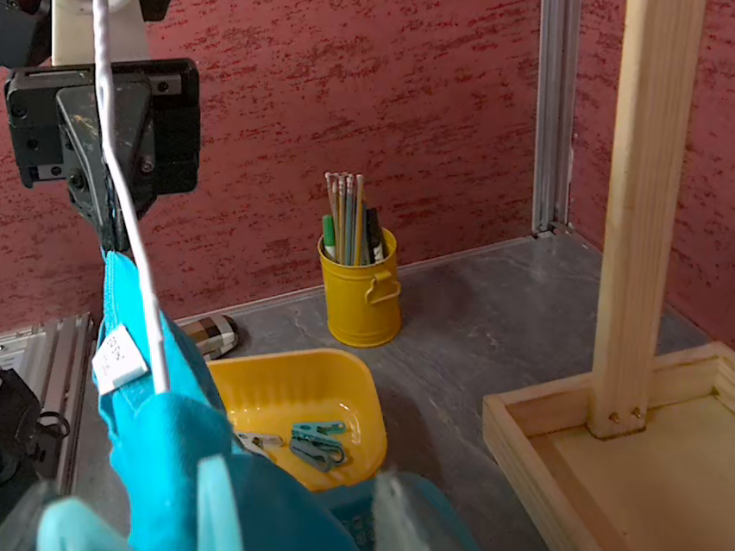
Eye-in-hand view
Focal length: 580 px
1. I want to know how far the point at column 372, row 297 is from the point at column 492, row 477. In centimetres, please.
My estimate is 20.9 centimetres.
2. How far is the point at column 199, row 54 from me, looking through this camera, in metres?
It's roughly 0.696 metres from the lens.
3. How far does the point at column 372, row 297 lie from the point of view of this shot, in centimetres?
Close to 72.6 centimetres.
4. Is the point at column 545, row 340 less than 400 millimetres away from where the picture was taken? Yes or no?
no
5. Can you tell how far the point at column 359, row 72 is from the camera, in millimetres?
Roughly 785 millimetres from the viewpoint.
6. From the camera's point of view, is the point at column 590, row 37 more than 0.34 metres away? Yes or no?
yes
